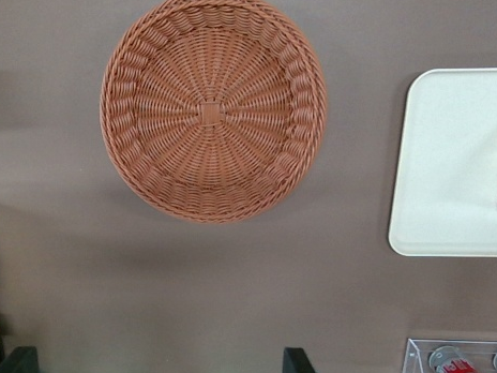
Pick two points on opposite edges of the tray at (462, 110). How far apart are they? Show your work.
Real size: about 26.8 cm
Opposite edges: (461, 70), (461, 255)
Apparent size = 255 - 70 = 185 px
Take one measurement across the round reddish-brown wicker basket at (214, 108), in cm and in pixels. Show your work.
Real size: about 28.9 cm
Opposite edges: (101, 106), (326, 106)
Apparent size = 326 - 101 = 225 px
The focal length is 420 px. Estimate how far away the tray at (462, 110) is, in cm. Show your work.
Distance from the camera = focal length * real size / apparent size = 420 * 26.8 / 185 = 60.8 cm
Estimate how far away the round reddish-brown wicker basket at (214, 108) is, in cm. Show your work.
Distance from the camera = focal length * real size / apparent size = 420 * 28.9 / 225 = 53.9 cm
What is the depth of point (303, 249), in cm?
64.3
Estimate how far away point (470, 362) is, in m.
0.678
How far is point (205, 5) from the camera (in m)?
0.501
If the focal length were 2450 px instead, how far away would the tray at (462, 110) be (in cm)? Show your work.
Distance from the camera = focal length * real size / apparent size = 2450 * 26.8 / 185 = 354.9 cm
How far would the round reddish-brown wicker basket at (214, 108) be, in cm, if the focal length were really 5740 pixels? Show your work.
Distance from the camera = focal length * real size / apparent size = 5740 * 28.9 / 225 = 737.3 cm
